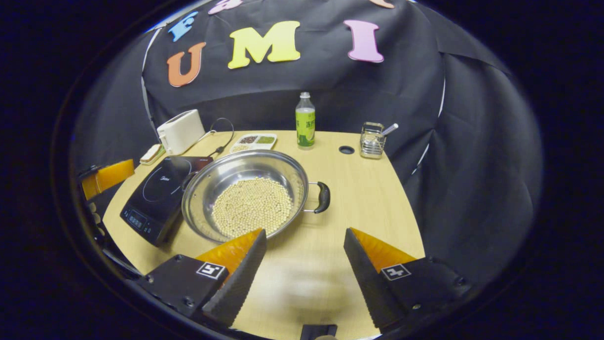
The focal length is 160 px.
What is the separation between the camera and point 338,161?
501 mm

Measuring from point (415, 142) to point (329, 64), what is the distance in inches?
26.87

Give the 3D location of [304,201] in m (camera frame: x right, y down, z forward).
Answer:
(0.004, 0.062, 0.270)

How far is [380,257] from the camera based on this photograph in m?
0.085

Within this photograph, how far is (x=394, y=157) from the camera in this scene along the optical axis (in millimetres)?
836

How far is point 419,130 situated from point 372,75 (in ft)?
1.449

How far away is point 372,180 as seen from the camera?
0.417 metres

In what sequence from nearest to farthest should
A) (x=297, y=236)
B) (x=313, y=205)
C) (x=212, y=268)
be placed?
(x=212, y=268)
(x=297, y=236)
(x=313, y=205)

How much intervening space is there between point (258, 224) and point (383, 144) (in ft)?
1.463

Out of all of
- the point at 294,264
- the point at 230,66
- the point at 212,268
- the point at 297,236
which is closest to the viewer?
the point at 212,268

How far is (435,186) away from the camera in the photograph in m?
0.636

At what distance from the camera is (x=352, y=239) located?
0.394 feet

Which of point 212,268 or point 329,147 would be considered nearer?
point 212,268

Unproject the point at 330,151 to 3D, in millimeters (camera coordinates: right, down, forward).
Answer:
(103, -76, 551)

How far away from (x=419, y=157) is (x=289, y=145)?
2.712ft

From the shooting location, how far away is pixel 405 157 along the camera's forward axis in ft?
2.701

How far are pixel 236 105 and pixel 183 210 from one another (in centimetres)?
67.4

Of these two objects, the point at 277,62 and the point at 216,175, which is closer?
the point at 216,175

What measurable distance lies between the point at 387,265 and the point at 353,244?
45 millimetres

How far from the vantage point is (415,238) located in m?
0.252

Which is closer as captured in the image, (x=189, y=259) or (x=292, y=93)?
(x=189, y=259)

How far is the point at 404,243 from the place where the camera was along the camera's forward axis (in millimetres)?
247

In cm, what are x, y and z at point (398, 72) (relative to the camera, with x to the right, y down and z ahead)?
(46.0, -53.8, 51.2)
